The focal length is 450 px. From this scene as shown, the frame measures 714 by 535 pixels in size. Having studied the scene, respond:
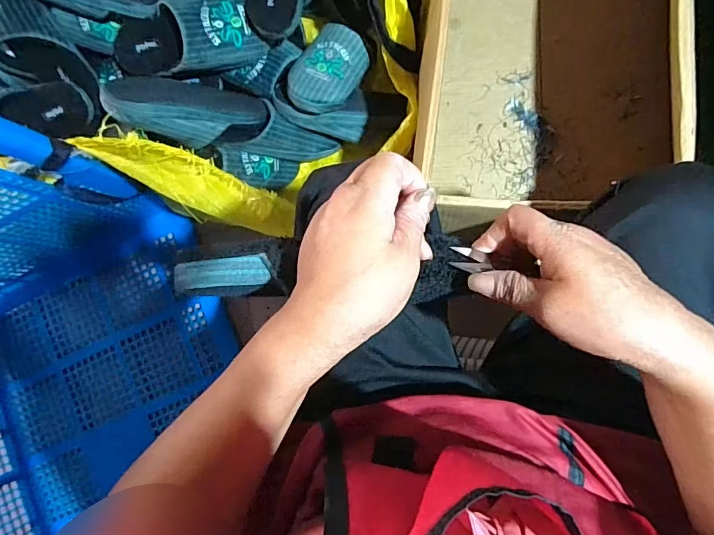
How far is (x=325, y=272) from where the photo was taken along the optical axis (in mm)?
257

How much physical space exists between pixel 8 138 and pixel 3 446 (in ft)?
2.129

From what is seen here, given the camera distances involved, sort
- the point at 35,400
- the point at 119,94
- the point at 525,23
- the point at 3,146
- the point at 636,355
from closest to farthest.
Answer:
the point at 636,355
the point at 3,146
the point at 119,94
the point at 525,23
the point at 35,400

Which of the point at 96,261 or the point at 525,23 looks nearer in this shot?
the point at 525,23

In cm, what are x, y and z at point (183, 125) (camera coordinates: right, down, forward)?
(-28.0, -23.0, 72.3)

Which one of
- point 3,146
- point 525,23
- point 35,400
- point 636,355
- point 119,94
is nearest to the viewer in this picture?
point 636,355

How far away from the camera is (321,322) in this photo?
9.90 inches

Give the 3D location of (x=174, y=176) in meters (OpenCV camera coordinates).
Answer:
(-0.263, -0.131, 0.646)

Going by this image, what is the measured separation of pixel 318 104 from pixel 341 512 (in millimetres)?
630

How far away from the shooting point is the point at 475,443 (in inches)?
13.19

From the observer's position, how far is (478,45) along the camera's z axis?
2.776 ft

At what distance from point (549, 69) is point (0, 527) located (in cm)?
130.8

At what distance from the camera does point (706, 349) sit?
249 millimetres

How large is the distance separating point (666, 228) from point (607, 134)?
1.664 feet

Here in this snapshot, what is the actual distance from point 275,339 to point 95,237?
2.589 feet

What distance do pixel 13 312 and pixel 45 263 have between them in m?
0.126

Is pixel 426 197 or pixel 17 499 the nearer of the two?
pixel 426 197

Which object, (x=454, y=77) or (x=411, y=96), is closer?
(x=411, y=96)

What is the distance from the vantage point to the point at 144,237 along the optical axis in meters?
0.898

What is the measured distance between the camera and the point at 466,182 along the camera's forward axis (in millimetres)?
833

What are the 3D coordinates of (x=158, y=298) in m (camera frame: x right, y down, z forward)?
(-0.392, 0.062, 0.883)

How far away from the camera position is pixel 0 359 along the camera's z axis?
35.82 inches

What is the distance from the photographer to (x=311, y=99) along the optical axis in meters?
0.722
